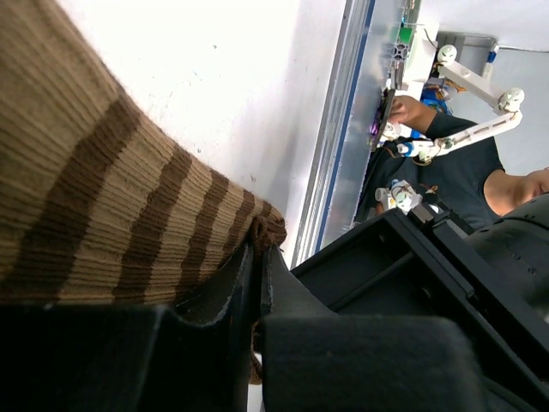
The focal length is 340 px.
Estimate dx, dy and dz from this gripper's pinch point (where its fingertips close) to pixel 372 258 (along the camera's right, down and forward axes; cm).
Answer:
(5.2, 0.6, 0.6)

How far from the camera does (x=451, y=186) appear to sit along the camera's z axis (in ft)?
3.427

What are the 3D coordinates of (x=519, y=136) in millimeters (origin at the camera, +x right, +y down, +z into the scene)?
(1485, -435, 2001)

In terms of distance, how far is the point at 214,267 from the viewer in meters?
0.116

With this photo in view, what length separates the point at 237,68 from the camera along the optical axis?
10.6 centimetres

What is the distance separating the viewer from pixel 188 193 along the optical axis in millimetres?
86

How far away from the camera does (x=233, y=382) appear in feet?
0.283

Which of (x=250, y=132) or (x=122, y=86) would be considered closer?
(x=122, y=86)

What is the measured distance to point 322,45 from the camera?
7.61 inches

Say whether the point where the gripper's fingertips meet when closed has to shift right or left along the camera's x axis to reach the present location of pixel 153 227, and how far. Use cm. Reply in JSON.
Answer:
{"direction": "left", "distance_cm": 2.1}

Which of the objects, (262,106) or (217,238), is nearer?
(217,238)

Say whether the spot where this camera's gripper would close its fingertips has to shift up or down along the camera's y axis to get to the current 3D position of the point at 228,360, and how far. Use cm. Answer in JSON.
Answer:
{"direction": "down", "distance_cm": 1.7}

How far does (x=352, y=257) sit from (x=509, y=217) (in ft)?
0.335

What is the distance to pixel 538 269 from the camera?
153 millimetres

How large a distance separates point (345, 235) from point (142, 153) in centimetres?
10.9

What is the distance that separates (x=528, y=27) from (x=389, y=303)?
2.174 meters

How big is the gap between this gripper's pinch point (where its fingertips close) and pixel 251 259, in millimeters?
21

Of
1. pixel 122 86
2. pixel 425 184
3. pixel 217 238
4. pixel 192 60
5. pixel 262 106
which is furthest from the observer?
pixel 425 184

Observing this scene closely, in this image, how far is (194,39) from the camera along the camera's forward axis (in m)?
0.082

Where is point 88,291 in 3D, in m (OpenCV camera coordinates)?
(-0.034, 0.015, 0.061)

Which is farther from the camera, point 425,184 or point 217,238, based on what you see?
point 425,184

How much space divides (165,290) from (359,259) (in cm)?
9.5

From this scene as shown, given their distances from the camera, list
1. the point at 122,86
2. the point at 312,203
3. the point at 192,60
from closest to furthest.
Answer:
the point at 122,86, the point at 192,60, the point at 312,203

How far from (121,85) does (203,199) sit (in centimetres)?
3.9

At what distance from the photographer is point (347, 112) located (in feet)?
1.004

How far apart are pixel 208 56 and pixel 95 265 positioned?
6.1 cm

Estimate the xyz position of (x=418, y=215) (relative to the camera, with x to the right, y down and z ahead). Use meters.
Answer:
(0.065, 0.003, 0.151)
